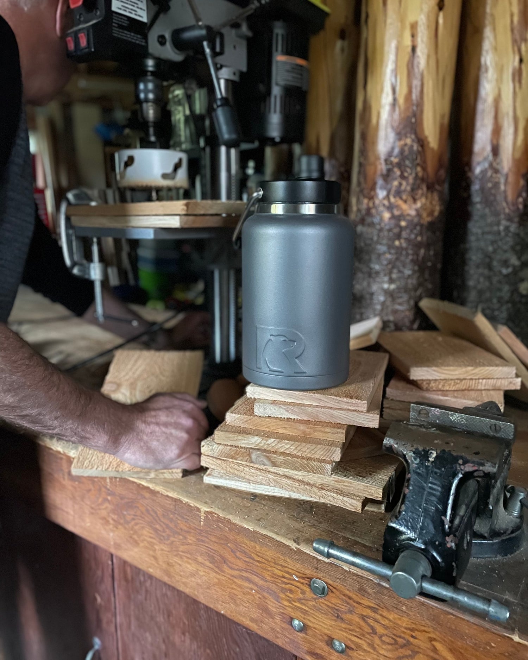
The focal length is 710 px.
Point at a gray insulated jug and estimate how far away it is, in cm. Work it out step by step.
Position in the image: (297, 286)
Endpoints: (295, 389), (305, 161)
Apparent size = √((305 - 295)² + (389 - 161)²) = 228 px
Physical size ≈ 27.7 cm
Distance from the camera = focal length · physical size / apparent size = 710 · 27.7 / 228 = 86.3 cm
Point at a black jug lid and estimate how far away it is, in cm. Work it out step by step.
Position in the image: (303, 186)
Endpoints: (262, 193), (336, 181)
Apparent size = √((336 - 262)² + (193 - 181)²) = 75 px
Physical size ≈ 9.0 cm
Distance from the camera = focal length · physical size / apparent size = 710 · 9.0 / 75 = 85.2 cm
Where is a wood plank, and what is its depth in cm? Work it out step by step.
Position in the image: (338, 481)
Endpoints: (202, 463), (390, 479)
Apparent size = √((390 - 202)² + (479 - 463)²) = 189 px
Physical size ≈ 23.2 cm
Distance from the camera = focal length · physical size / apparent size = 710 · 23.2 / 189 = 87.2 cm
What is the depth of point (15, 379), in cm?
91.0
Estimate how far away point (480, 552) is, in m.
0.808
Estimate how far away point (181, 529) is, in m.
0.959
